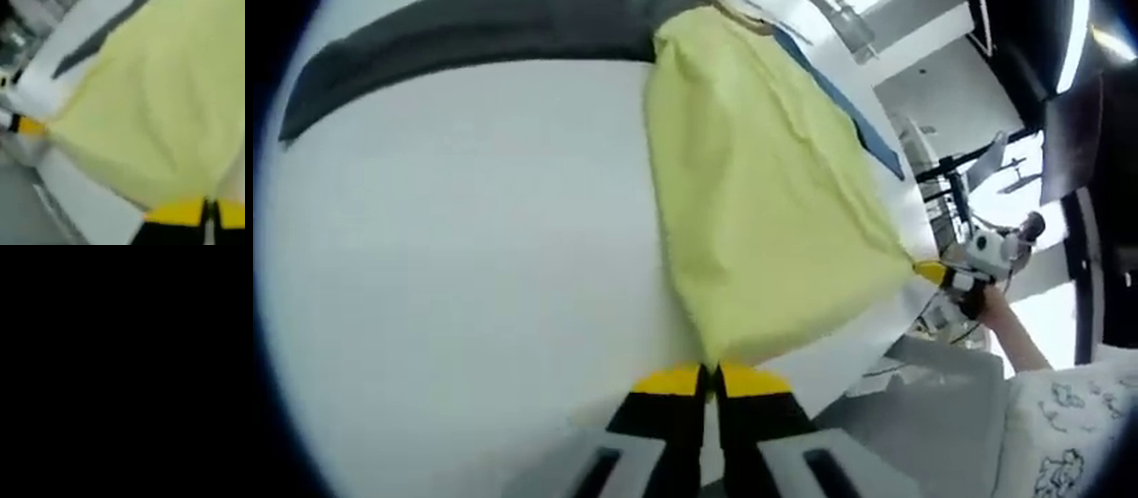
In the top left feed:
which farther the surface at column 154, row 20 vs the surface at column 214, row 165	surface at column 154, row 20
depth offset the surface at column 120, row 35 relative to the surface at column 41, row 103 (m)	-0.232
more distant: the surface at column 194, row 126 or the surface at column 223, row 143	surface at column 194, row 126
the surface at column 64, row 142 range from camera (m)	0.361
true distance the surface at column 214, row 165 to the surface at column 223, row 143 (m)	0.015
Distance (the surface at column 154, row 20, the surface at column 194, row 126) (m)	0.249
